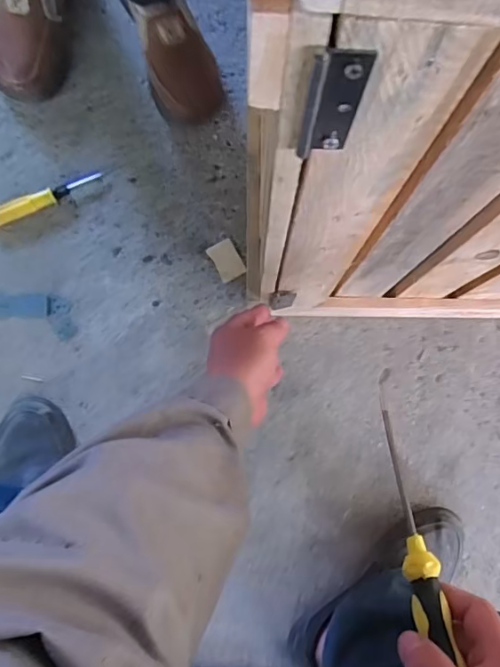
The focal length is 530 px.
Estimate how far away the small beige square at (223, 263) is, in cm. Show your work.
Edges: (216, 242), (237, 279)
Real size ≈ 5.7 cm
Size in pixels = √((237 − 216)² + (279 − 242)²) = 43 px
Depth = focal length × real size ÷ size in pixels = 530 × 5.7 ÷ 43 = 70.3 cm
